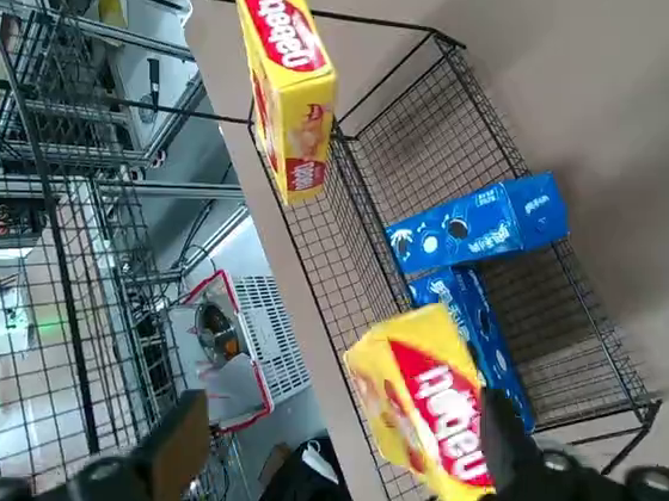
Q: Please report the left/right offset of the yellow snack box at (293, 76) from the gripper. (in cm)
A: 3.7 centimetres to the left, approximately.
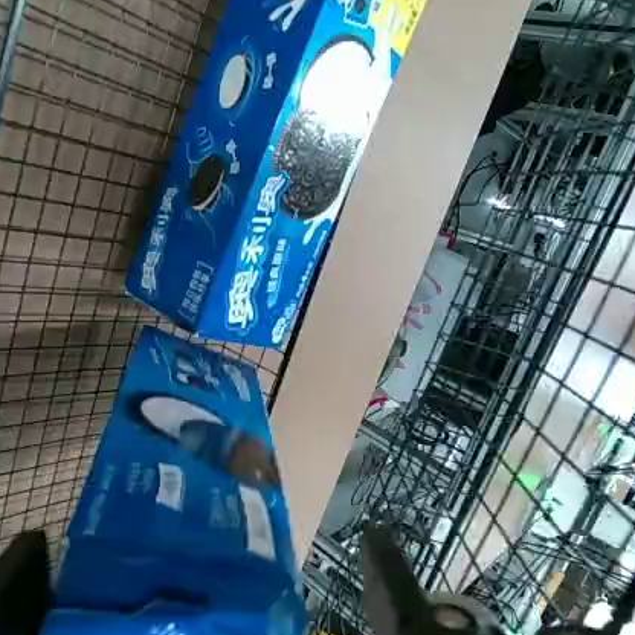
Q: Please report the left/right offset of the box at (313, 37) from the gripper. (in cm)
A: 3.4 centimetres to the right, approximately.
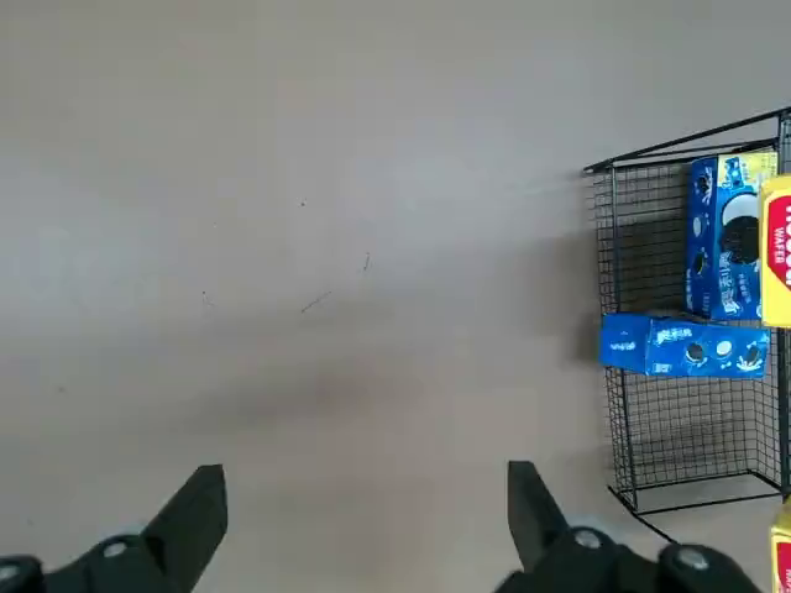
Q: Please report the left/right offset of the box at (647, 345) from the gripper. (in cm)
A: 24.4 centimetres to the right, approximately.
